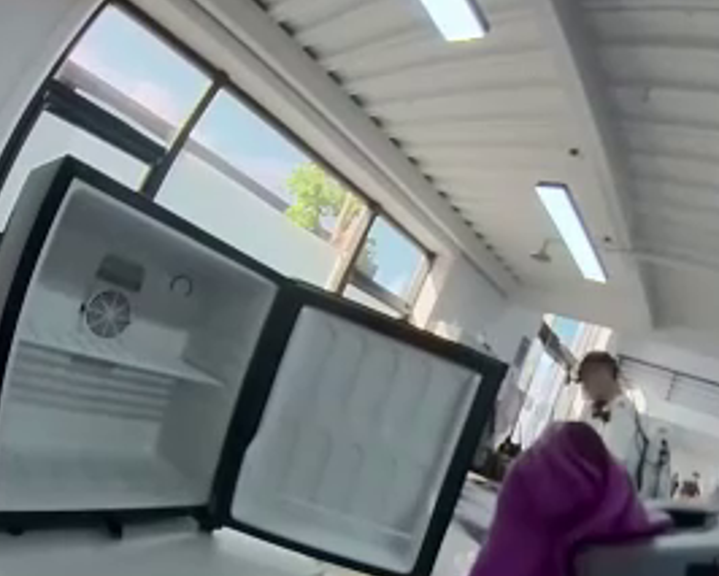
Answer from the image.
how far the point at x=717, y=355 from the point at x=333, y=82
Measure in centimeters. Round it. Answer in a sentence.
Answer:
Between the point at x=717, y=355 and the point at x=333, y=82, the distance is 385 centimeters.
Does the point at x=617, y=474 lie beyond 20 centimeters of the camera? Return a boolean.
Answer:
False
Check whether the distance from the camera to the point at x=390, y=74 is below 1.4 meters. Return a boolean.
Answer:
False
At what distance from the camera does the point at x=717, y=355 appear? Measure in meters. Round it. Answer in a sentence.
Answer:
The depth of the point at x=717, y=355 is 2.73 meters.
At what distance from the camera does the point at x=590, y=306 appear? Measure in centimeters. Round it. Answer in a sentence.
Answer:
Measured from the camera, the point at x=590, y=306 is 373 centimeters away.
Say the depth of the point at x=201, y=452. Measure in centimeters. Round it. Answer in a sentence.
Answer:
The estimated depth of the point at x=201, y=452 from the camera is 71 centimeters.
